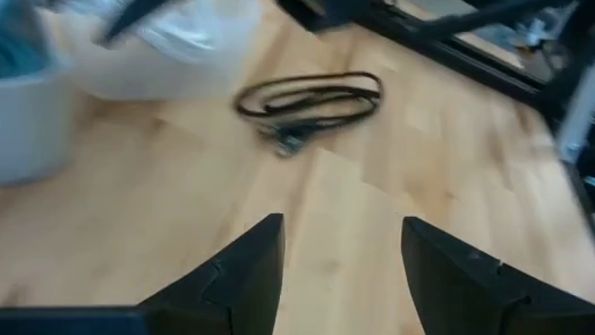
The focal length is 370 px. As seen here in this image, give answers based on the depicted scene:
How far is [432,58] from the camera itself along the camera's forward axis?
503 millimetres

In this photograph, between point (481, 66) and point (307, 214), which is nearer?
point (307, 214)

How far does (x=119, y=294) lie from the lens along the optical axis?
0.203 metres

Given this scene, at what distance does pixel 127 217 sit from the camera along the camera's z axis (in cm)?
23.1

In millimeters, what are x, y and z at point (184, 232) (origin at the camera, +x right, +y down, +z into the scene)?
(-72, 41, 236)

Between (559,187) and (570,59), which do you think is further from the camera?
(570,59)

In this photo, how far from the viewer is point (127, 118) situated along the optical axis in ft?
0.911

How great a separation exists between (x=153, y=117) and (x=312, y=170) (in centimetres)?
13.1

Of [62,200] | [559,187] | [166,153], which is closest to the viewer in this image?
[62,200]

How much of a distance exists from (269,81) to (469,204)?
0.225 metres

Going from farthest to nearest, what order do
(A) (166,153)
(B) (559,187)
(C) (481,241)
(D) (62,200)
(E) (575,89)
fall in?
(E) (575,89) → (B) (559,187) → (C) (481,241) → (A) (166,153) → (D) (62,200)

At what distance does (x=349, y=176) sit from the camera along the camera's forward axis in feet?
1.028

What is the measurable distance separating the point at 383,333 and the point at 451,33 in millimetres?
431

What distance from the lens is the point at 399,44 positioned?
1.631ft

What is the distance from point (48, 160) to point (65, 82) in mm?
52

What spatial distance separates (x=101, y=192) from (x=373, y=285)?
0.624 ft

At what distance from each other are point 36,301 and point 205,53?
0.202m

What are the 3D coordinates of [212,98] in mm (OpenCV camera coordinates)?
(-73, -59, 319)

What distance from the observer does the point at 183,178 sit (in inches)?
10.25

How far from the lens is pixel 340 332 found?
0.747 ft

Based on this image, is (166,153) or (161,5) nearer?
(161,5)

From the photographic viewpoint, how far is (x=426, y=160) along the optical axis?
0.361 m

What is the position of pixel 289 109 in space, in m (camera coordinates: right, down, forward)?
(-0.007, -0.053, 0.339)
